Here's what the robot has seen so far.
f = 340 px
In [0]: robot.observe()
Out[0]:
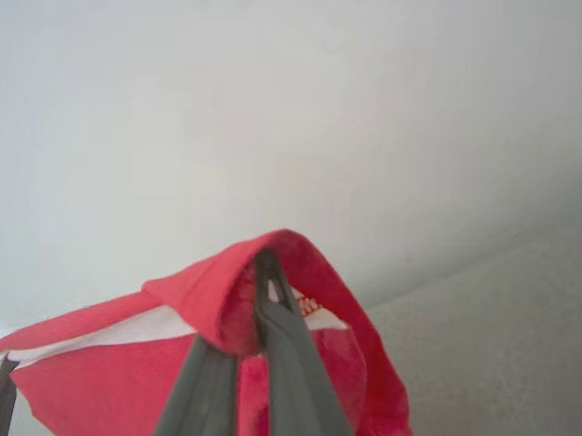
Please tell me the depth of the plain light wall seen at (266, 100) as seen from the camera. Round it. 41 centimeters
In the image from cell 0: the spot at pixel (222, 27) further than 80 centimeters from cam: Nope
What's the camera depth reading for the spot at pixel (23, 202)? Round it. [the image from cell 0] 55 centimeters
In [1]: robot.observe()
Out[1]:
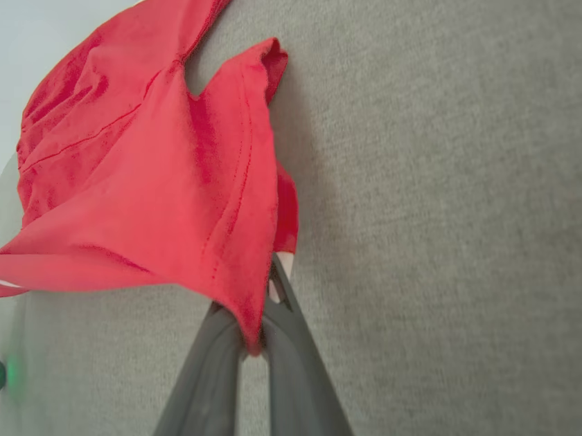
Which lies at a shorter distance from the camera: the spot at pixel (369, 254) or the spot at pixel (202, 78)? The spot at pixel (369, 254)
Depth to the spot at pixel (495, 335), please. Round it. 11 centimeters
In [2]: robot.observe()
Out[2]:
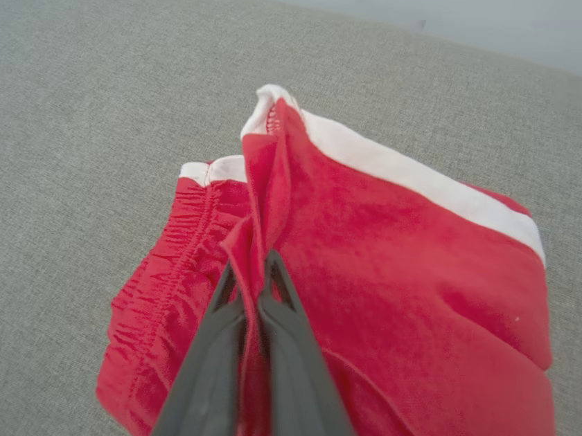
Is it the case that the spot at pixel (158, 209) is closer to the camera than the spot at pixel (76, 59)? Yep
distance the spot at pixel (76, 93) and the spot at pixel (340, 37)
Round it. 19 centimeters
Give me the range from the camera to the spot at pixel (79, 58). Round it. 25 centimeters
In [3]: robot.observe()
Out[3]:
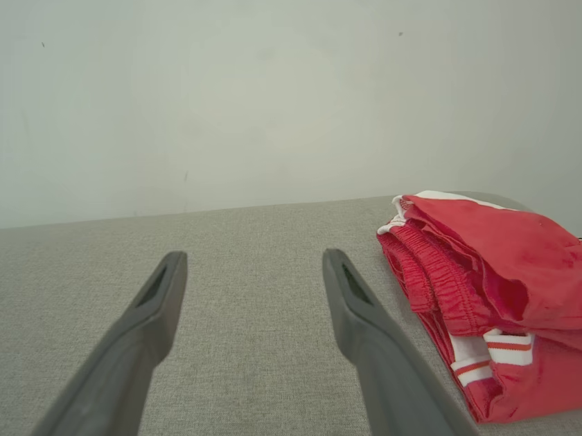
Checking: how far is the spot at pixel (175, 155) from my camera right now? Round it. 63 centimeters
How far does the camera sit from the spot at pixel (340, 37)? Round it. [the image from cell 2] 25 centimeters
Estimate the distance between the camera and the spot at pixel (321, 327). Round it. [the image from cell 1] 14 centimeters
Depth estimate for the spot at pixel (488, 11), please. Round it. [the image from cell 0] 34 centimeters
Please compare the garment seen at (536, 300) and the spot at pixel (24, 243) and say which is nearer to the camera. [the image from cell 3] The garment seen at (536, 300)
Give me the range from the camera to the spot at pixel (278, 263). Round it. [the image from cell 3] 34 centimeters
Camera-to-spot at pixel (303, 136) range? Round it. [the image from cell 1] 18 centimeters
